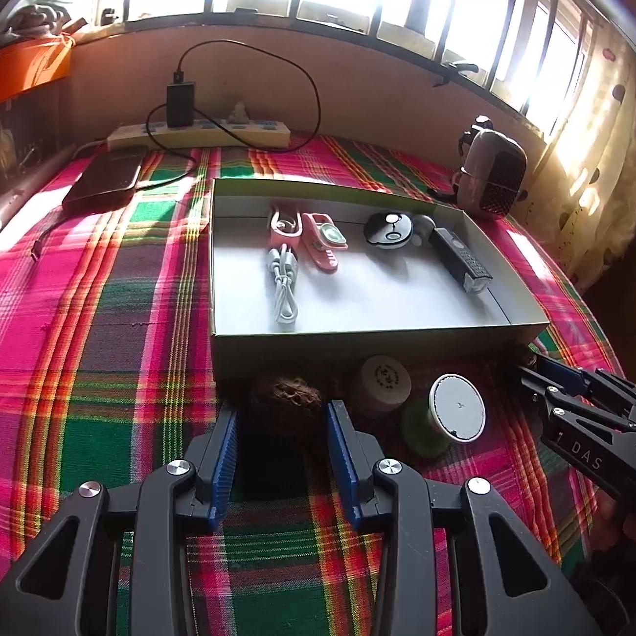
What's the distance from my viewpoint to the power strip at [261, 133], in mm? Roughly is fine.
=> Estimated at 340 mm.
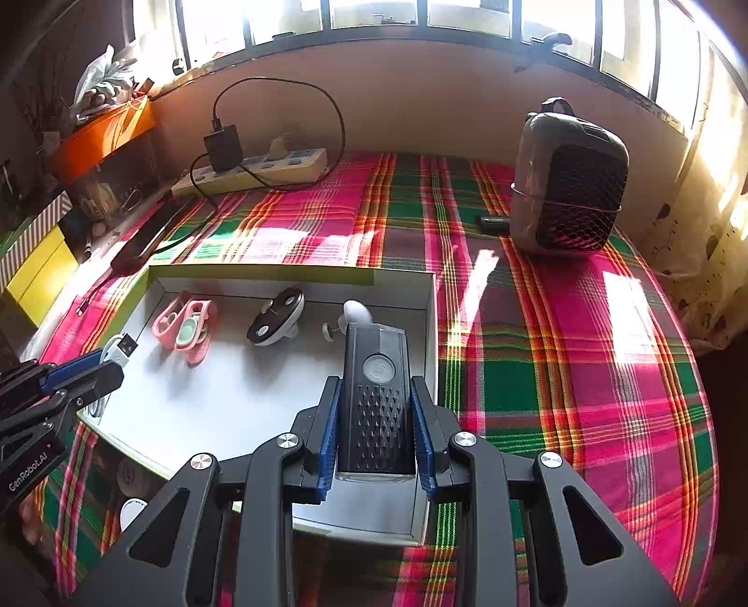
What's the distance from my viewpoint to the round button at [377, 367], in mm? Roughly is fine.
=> Estimated at 110 mm.
